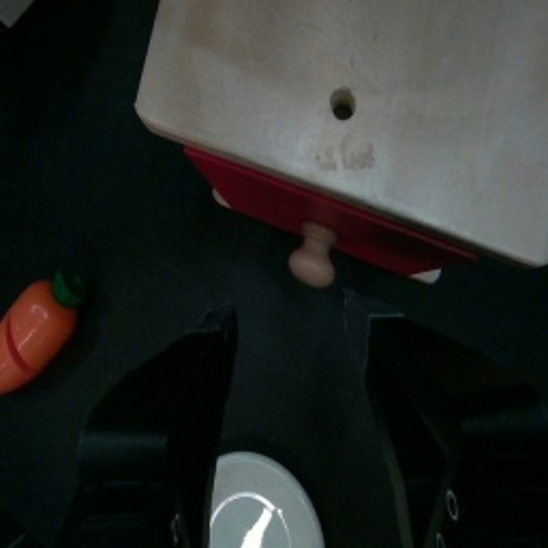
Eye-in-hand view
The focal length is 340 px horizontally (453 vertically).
please estimate depth for the spot at pixel column 185, row 90
In m, please. approximately 0.126 meters
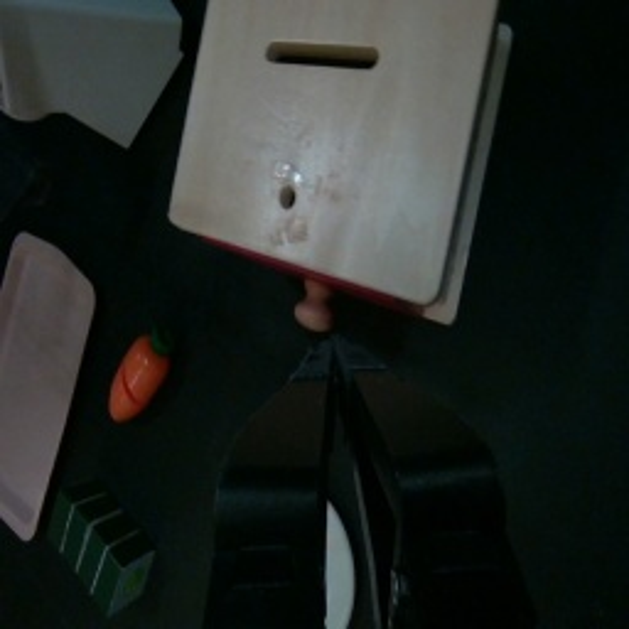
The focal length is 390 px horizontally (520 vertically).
please estimate depth for the spot at pixel column 527, row 482
In m, please. approximately 0.234 meters
